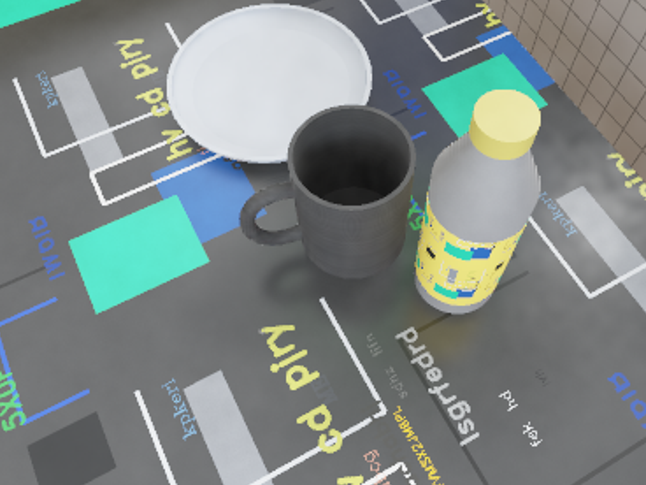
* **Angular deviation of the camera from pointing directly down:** 28°
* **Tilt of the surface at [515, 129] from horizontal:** 0°
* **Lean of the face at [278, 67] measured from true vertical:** 90°
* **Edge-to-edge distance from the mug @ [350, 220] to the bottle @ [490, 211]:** 0.013 meters
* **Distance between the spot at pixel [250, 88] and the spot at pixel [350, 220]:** 0.201 meters
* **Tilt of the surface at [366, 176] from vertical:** 0°
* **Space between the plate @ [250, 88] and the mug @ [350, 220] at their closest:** 0.029 meters
